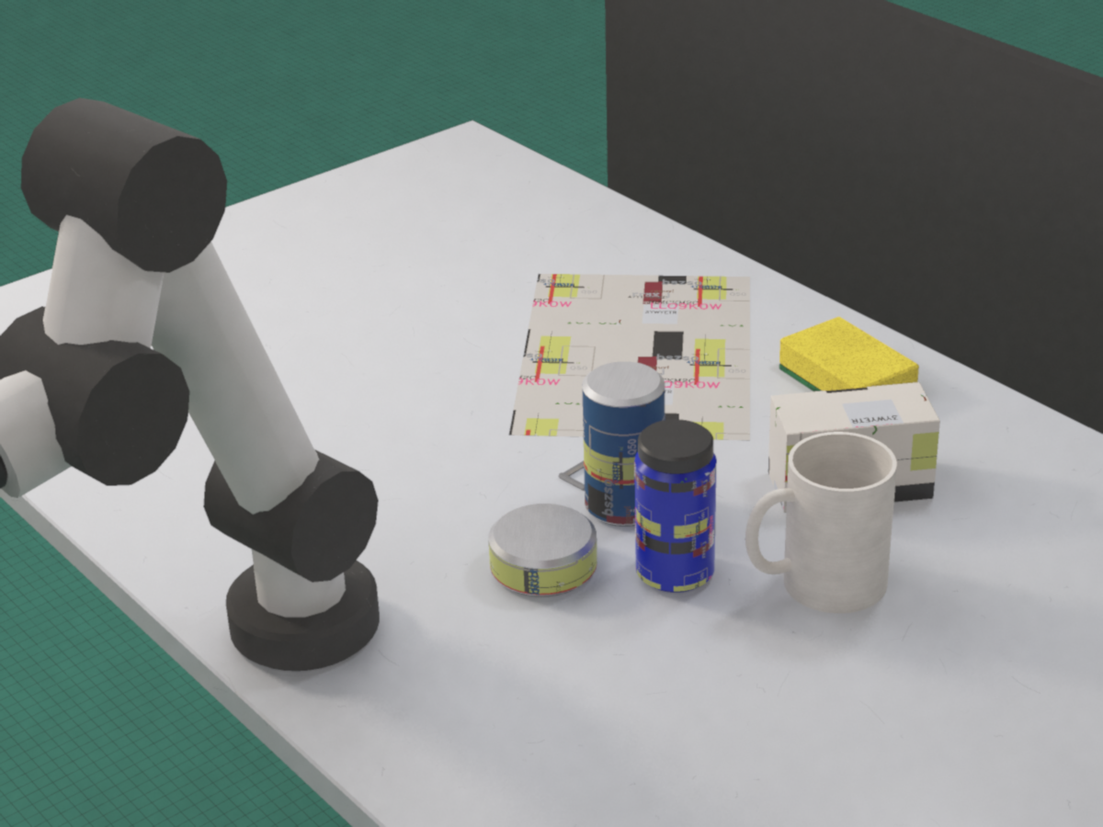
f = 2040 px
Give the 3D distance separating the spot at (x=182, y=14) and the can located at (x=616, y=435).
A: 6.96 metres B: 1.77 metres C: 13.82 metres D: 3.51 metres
D

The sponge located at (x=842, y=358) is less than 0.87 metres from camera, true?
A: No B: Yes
A

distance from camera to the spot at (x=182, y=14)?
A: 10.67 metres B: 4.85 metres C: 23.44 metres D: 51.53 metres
B

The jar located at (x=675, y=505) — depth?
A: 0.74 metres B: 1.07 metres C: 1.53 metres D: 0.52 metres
C

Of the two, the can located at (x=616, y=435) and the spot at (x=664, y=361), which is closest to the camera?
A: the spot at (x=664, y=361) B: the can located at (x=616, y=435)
B

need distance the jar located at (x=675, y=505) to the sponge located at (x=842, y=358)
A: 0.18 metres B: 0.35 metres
B

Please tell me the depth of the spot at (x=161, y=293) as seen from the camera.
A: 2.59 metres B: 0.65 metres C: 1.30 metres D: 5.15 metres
C

